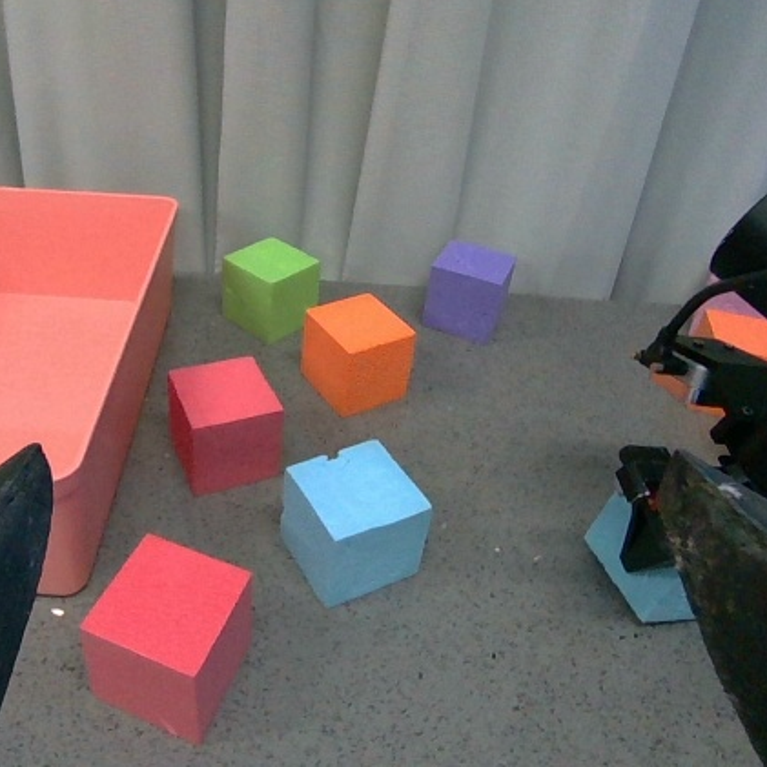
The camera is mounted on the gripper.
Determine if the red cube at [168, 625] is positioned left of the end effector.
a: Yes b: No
a: Yes
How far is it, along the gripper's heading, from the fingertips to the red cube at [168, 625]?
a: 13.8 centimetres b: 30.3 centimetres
a: 13.8 centimetres
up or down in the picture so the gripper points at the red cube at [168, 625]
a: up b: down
b: down
